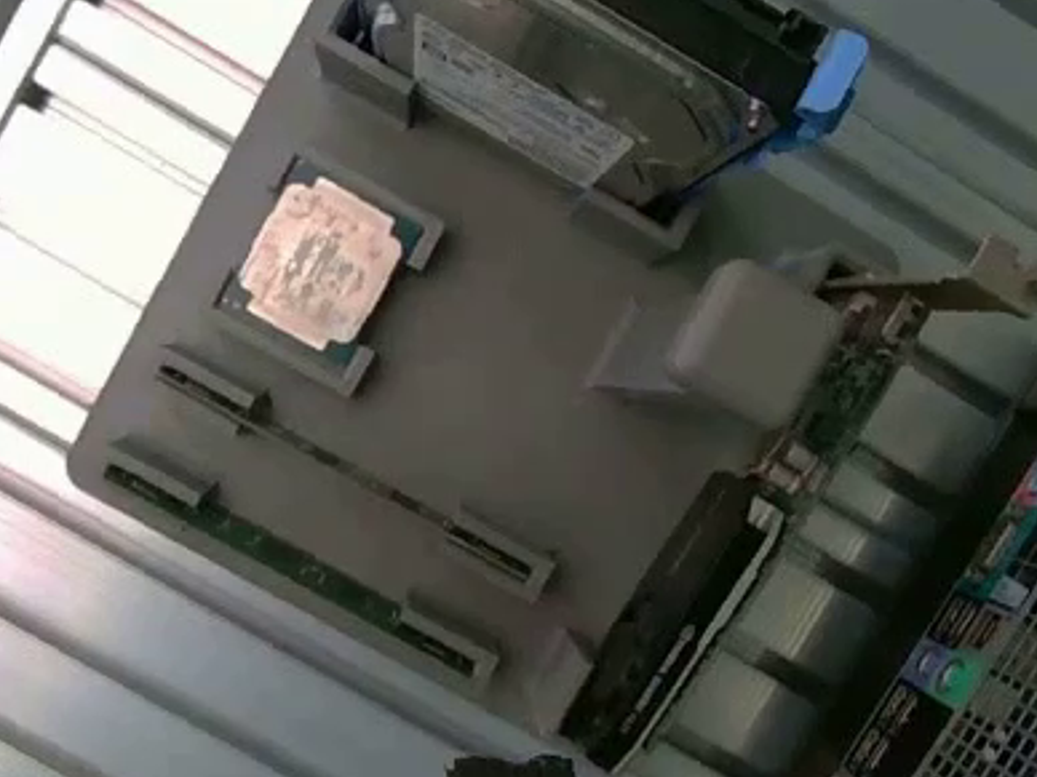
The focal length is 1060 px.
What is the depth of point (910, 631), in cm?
35.8
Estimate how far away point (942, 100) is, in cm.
35.7
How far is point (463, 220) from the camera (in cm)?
34.8
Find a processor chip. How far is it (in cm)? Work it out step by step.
Location: (322, 263)
Endpoints: (282, 329), (357, 199)
Apparent size = √((357 − 282)² + (329 − 199)²) = 150 px
Physical size ≈ 4.8 cm
Distance = focal length × physical size / apparent size = 1060 × 4.8 / 150 = 33.9 cm
